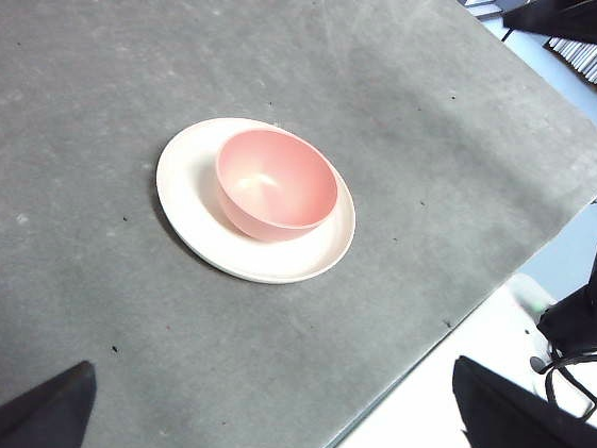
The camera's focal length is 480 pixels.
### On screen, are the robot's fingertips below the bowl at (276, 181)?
yes

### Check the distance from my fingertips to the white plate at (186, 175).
373 mm

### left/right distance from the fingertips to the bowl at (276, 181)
1 mm left

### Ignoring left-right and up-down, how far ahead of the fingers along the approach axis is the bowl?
398 mm

